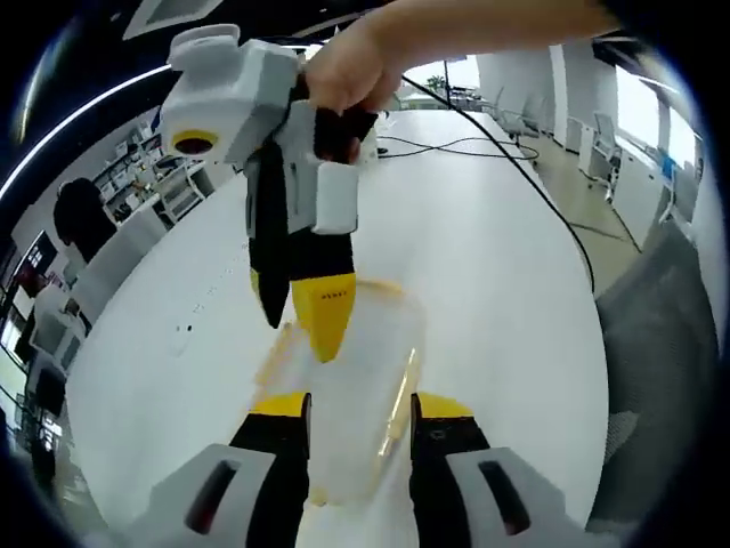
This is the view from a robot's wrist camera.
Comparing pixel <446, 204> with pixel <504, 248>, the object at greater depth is pixel <446, 204>.
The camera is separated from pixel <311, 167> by 8.4 cm.
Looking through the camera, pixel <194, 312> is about 34.0 cm away.
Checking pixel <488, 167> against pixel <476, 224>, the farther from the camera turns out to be pixel <488, 167>.
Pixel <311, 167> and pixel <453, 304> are 22.8 cm apart.
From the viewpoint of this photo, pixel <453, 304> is 26.2 cm away.
